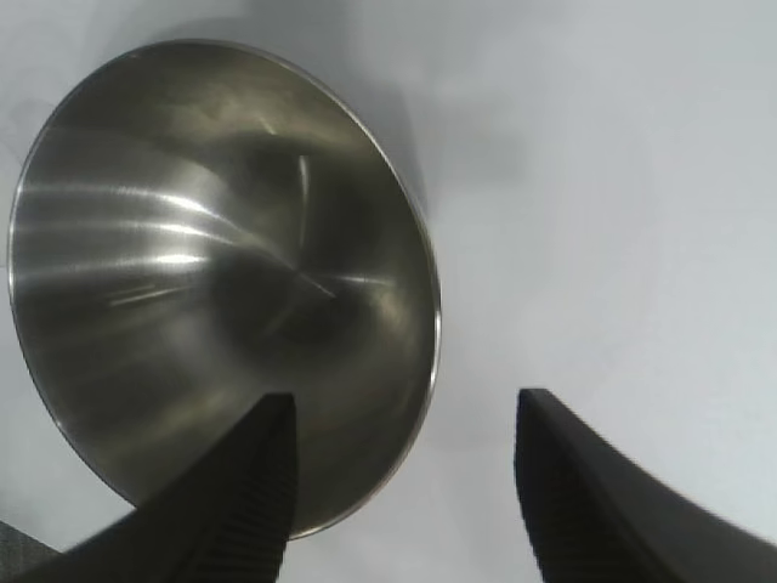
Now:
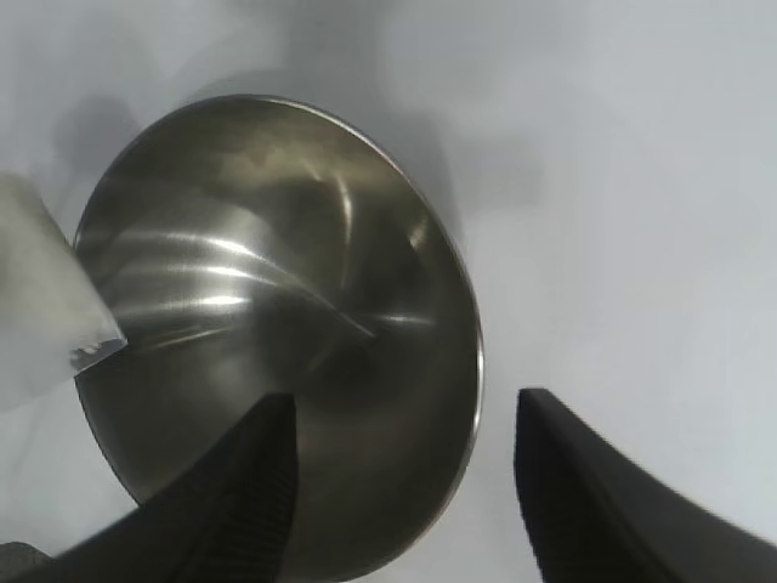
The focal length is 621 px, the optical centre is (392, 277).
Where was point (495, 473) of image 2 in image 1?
[452, 430]
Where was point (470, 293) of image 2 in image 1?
[429, 253]
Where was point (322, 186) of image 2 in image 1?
[278, 141]
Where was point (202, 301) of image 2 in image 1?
[155, 259]
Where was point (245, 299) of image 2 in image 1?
[201, 258]
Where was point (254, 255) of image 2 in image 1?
[209, 213]
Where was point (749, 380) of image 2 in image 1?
[696, 341]
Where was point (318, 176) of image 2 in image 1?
[274, 131]
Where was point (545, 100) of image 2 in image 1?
[509, 58]
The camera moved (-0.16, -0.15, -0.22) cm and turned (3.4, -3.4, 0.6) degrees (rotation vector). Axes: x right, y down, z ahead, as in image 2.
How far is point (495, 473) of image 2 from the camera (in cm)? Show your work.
Match in image 1: (452, 430)
Lens distortion: small
Without the rotation = (452, 430) rotated by (-3.4, 3.4, -0.6) degrees = (493, 470)
Shift in y = 470 − 473 = -3 px, too small to triangulate
Estimated depth ≈ 31.0 cm
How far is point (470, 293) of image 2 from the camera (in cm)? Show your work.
Match in image 1: (429, 253)
Lens distortion: small
Without the rotation = (429, 253) rotated by (-3.4, 3.4, -0.6) degrees = (466, 289)
Shift in x = 466 − 470 = -4 px, too small to triangulate
Estimated depth ≈ 22.5 cm
